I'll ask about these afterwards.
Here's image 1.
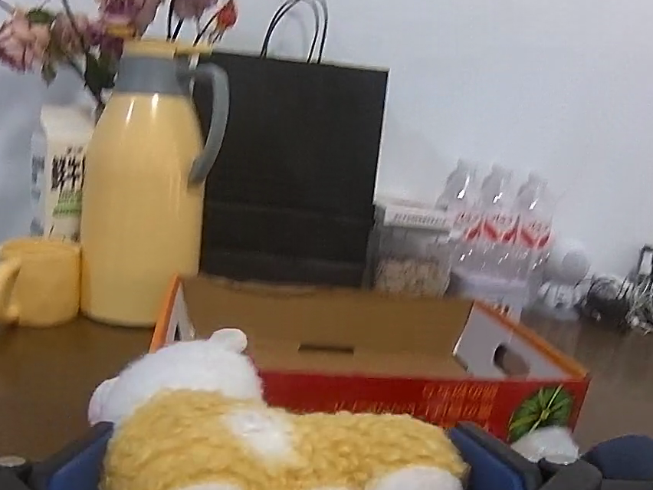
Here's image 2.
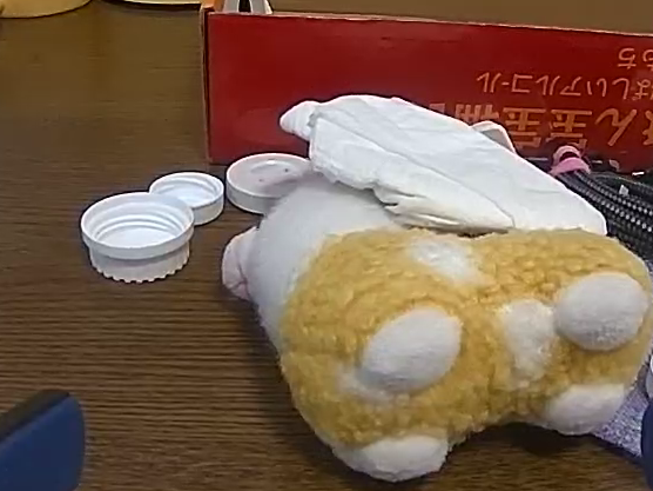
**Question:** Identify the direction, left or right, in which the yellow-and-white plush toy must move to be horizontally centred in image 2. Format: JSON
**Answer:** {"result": "left"}

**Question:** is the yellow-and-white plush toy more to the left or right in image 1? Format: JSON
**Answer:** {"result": "left"}

